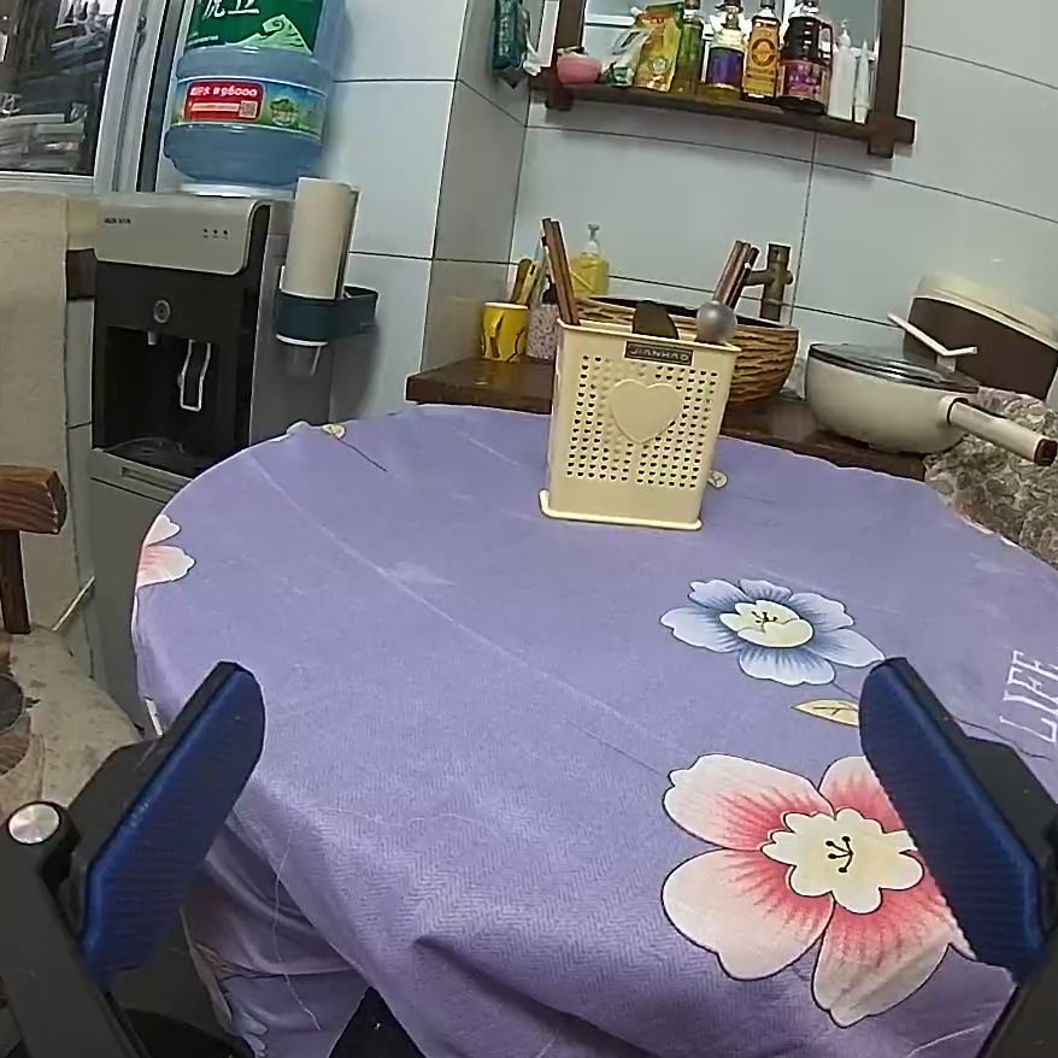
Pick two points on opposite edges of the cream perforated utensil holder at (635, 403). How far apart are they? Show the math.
Real size ≈ 13.3 cm
Edges: (551, 418), (717, 436)
Apparent size = sqrt((717 - 551)^2 + (436 - 418)^2) = 167 px
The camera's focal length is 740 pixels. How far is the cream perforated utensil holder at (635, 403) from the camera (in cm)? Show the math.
Depth = focal length * real size / apparent size = 740 * 13.3 / 167 = 58.9 cm
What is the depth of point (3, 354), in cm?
83.9
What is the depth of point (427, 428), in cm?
77.8
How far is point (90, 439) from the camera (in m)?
1.033
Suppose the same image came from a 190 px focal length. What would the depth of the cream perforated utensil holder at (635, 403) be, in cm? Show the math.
Depth = focal length * real size / apparent size = 190 * 13.3 / 167 = 15.1 cm
